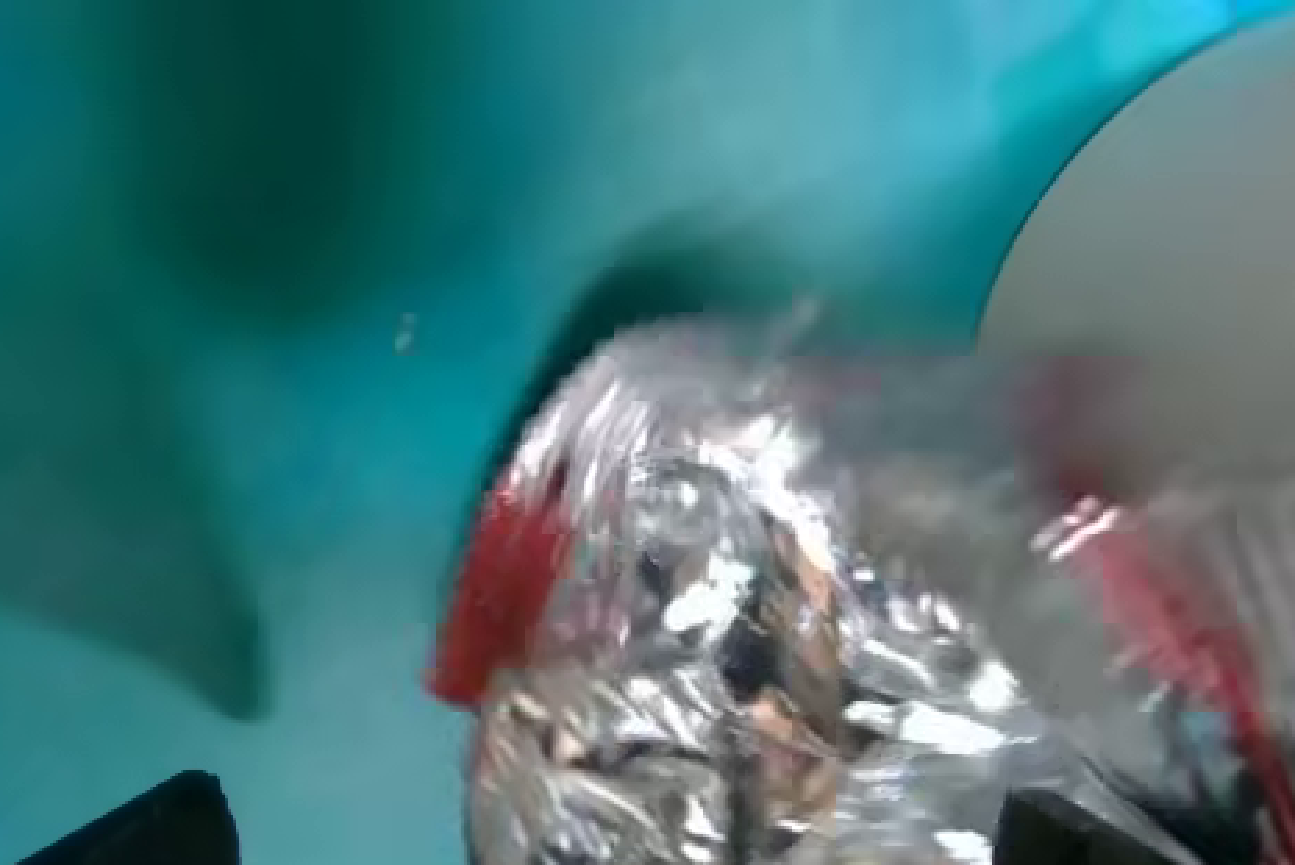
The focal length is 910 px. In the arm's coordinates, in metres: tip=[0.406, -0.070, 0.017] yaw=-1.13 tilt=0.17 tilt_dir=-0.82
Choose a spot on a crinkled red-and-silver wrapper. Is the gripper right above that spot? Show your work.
Crinkled red-and-silver wrapper: pixel (754, 693)
Where the gripper would land: (608, 814)
Offset right in the image ≈ 0.016 m
Offset up in the image ≈ 0.013 m
Image right, in the arm's axes = (cos(yaw), sin(yaw)) = (cos(-1.13), sin(-1.13)) = (0.427, -0.904)
Image up, in the arm's axes = (-sin(yaw), cos(yaw)) = (0.904, 0.427)
Move = offset right × image right + offset up × image up = 0.016 × (0.427, -0.904) + 0.013 × (0.904, 0.427) = (0.019, -0.009) m
Target = tip + move = (0.406, -0.070) + (0.019, -0.009) = (0.425, -0.079) m
Distance to move = √(0.019² + (-0.009)²) = 0.021 m
Lined up (within 0.02 m)? 0.021 ≥ 0.02, so no
